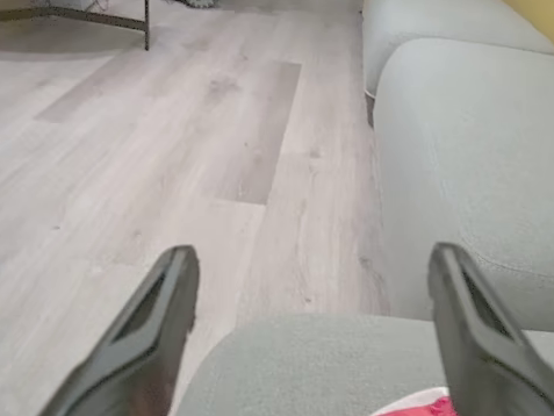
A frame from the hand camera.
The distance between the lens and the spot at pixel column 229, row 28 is 2.8m.
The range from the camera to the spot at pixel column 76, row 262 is 1.2m.
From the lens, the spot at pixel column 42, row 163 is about 1.5m away.
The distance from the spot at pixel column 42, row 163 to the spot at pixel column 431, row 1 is 1.4m.
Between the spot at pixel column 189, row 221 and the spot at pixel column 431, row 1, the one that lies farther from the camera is the spot at pixel column 431, row 1.
